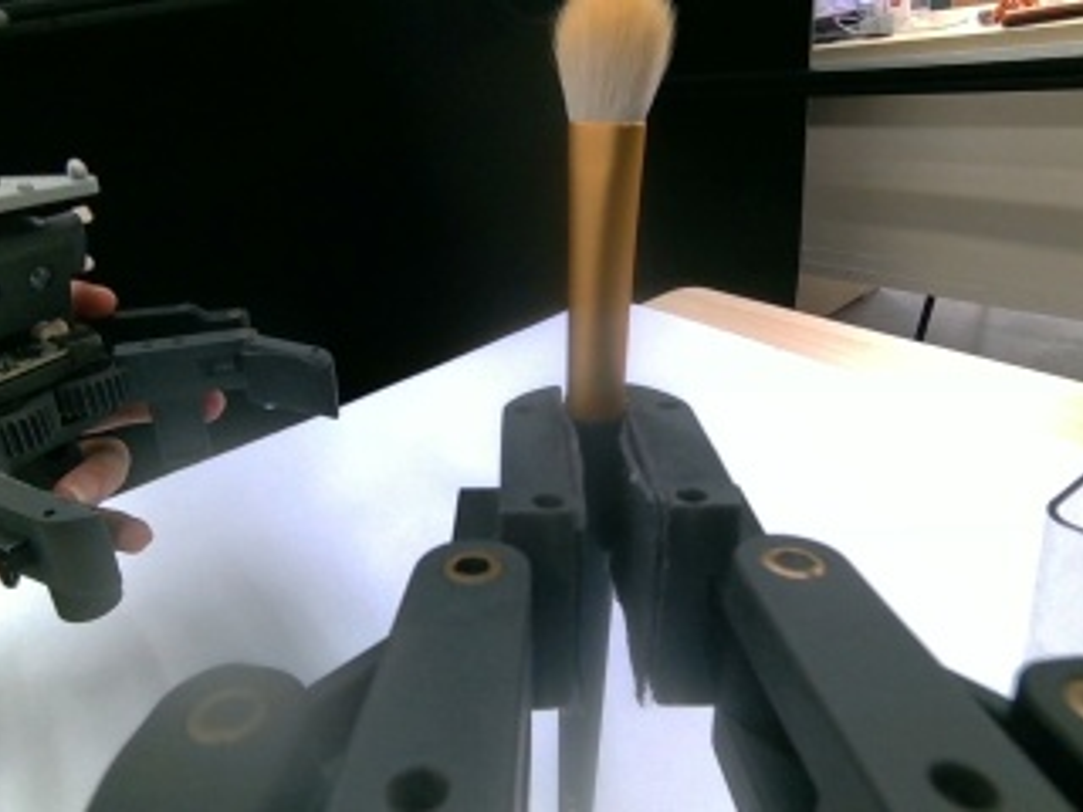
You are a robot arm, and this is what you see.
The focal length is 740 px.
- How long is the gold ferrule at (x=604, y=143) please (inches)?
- 1.5 in, roughly.
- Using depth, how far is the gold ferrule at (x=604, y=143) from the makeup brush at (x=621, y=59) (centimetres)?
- About 0.9 cm apart.
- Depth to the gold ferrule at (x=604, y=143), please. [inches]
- Roughly 3.4 in.
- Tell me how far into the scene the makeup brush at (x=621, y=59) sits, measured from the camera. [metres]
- 0.082 m, roughly.
